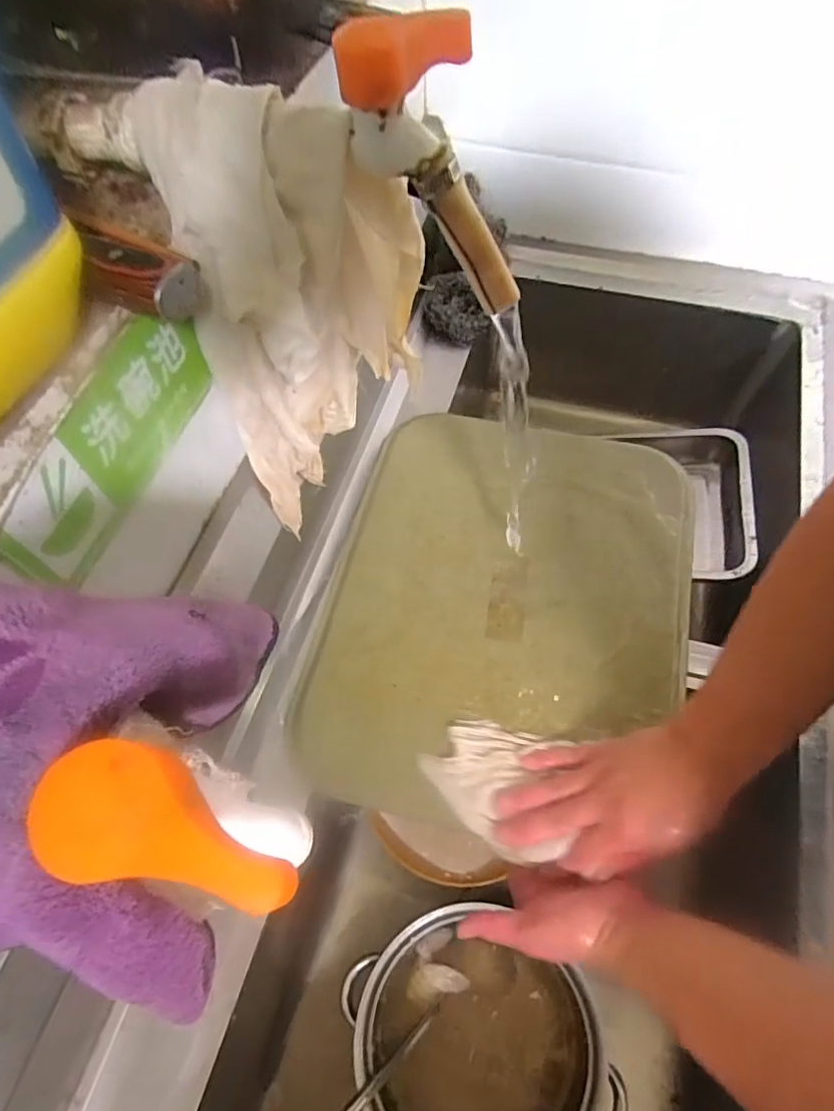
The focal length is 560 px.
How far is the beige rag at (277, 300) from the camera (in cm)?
38.7
